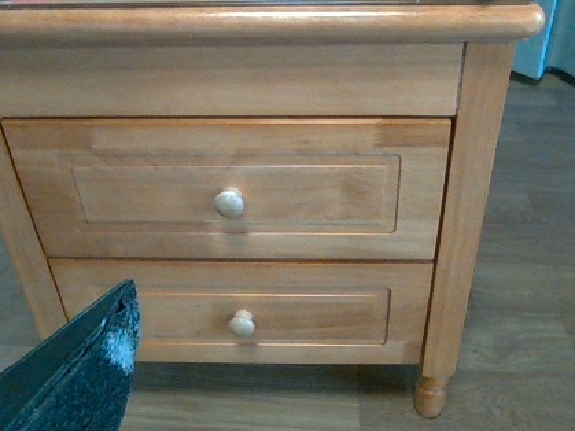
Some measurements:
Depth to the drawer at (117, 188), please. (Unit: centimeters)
48.7 centimeters

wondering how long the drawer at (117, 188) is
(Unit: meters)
0.372 meters

